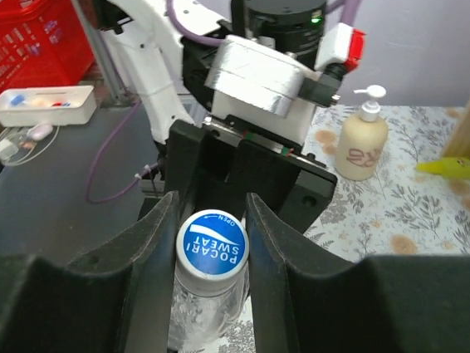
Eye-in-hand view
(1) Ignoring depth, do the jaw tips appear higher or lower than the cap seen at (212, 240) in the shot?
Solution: Higher
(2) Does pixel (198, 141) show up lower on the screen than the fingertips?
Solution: No
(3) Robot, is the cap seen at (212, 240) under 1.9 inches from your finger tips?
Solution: Yes
